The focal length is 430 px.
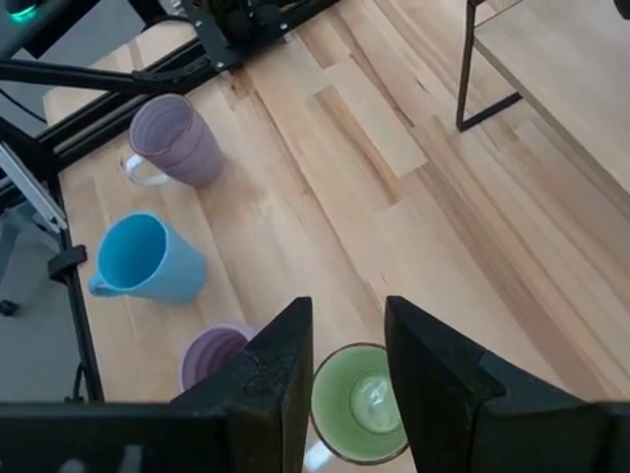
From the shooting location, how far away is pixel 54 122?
0.700 metres

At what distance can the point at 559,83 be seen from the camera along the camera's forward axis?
331 millimetres

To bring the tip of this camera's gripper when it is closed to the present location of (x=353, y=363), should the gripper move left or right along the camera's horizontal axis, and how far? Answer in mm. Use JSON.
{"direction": "right", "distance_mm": 23}

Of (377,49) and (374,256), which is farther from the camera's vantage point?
(377,49)

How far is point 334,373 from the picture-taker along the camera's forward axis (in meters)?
0.356

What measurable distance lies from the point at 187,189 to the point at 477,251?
379 mm

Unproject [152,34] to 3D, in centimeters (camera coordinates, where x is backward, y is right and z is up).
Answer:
(-72.6, -27.8, 34.5)

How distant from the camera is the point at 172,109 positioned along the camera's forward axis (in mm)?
506

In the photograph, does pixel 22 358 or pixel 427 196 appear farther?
pixel 22 358

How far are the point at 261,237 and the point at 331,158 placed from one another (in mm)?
132

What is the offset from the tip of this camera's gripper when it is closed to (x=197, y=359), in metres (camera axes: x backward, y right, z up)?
(-0.282, -0.118, -0.094)

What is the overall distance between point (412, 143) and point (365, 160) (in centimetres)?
6.0

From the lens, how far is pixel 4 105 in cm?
68.6

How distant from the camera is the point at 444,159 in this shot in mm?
495

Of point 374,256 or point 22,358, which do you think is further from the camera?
point 22,358

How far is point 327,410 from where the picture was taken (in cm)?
34.9

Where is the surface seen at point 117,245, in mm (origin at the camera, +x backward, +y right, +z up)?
(-468, -218, -9)

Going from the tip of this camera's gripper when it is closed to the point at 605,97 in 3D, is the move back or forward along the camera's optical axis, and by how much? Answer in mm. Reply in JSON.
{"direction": "forward", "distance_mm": 207}

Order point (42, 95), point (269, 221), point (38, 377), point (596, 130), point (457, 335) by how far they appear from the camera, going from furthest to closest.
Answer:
1. point (38, 377)
2. point (42, 95)
3. point (269, 221)
4. point (596, 130)
5. point (457, 335)

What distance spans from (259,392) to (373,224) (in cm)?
43.7

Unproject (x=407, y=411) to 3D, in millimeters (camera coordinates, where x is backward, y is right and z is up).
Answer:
(-89, 19, -37)

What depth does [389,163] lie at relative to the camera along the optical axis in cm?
51.3

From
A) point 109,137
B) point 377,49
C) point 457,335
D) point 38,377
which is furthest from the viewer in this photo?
point 38,377

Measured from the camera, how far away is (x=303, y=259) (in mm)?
496

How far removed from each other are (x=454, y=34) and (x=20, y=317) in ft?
5.950

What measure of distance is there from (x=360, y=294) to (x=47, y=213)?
1.536 feet

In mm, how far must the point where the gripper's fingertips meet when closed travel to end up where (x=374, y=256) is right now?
370
